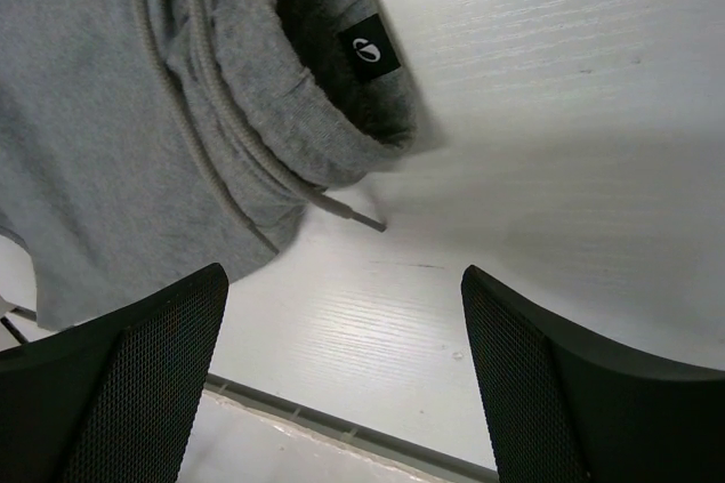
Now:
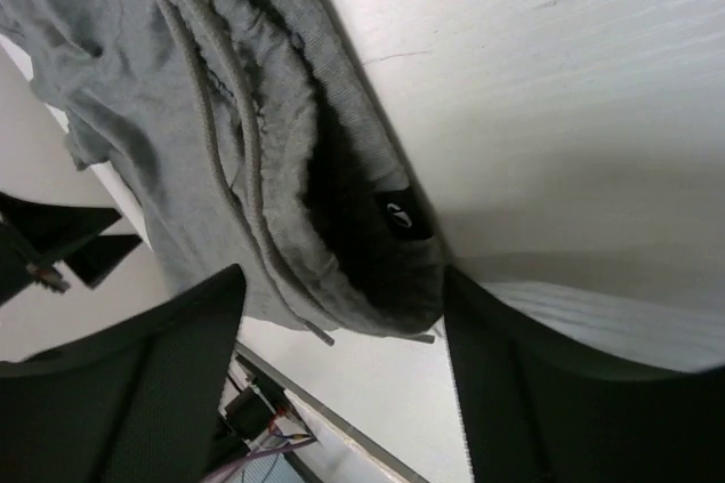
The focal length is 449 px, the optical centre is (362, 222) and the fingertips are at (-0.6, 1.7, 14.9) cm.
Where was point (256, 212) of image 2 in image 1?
[207, 61]
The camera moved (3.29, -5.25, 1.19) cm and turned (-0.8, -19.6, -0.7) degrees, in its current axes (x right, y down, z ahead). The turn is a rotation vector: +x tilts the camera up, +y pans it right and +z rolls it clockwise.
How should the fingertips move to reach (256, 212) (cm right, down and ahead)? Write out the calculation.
In image 1: (207, 61)
Lens distortion: small
Corrected for the turn = (207, 61) rotated by (0.8, 19.6, 0.7) degrees = (368, 62)
Parallax in y = 62 - 212 = -150 px
Pixels from centre = 62 - 222 = -160 px
Depth = (focal length * move down - pixels from centre * move ahead) / parallax = (449 * (-5.25) - (-160) * 1.19) / (-150) = (-2357.25 - (-190.4)) / (-150) = -2166.85 / (-150) = 14.4 cm
Right of the camera = (x - centre x) * depth / focal length = (256 - 362) * 14.4 / 449 = -3.4 cm
Down from the camera = (y - centre y) * depth / focal length = (212 - 222) * 14.4 / 449 = -0.3 cm
From the fingertips = (right, down, depth) - fingertips = (-3.4, -0.3, 14.4) - (-0.6, 1.7, 14.9) = (-2.8, -2.0, -0.5) cm
Between the fingers? maybe
